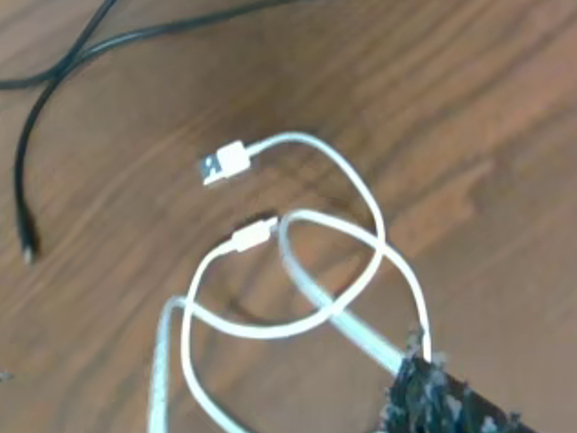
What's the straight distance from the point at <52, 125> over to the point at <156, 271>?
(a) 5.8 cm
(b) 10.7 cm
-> b
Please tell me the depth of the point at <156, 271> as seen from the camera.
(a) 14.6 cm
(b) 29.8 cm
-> b
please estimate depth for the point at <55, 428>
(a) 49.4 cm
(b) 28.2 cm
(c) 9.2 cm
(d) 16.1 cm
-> b
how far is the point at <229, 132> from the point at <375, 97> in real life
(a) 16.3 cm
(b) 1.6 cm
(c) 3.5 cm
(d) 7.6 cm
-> d
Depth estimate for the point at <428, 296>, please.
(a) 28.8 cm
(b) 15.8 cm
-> a
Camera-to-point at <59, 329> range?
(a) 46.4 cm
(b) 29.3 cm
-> b
